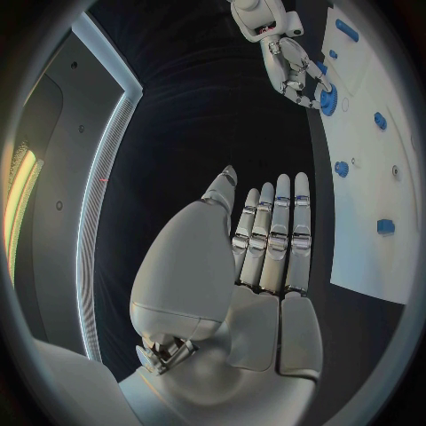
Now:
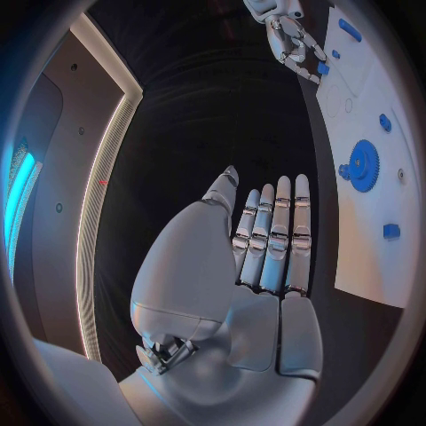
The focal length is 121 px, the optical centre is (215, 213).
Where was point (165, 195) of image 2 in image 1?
[165, 193]
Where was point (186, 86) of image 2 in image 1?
[186, 84]
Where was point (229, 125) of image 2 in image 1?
[229, 124]
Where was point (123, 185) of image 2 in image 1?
[123, 183]
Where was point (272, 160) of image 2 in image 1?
[272, 159]
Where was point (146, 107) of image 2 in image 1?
[146, 105]
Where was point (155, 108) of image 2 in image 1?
[155, 106]
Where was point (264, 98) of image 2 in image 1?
[263, 97]
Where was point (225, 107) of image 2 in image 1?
[225, 106]
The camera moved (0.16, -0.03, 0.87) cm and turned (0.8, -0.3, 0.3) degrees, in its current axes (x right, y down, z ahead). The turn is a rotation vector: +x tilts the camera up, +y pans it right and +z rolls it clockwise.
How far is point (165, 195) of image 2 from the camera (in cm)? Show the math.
Same point in image 1: (165, 193)
Lens distortion: small
Corrected for the turn = (165, 193) rotated by (-0.8, 0.3, -0.3) degrees = (166, 195)
Parallax in x = 166 − 165 = 1 px, too small to triangulate
Depth ≈ 71.4 cm
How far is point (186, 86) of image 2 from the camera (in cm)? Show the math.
Same point in image 1: (186, 84)
Lens distortion: too large to triangulate
Depth ≈ 88.7 cm
